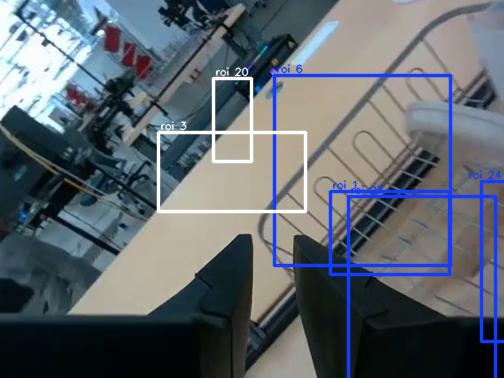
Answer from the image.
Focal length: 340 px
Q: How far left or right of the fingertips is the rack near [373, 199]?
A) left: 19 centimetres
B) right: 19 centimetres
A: B
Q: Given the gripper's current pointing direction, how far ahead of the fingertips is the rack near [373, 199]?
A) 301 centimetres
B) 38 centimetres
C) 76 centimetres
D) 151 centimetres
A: B
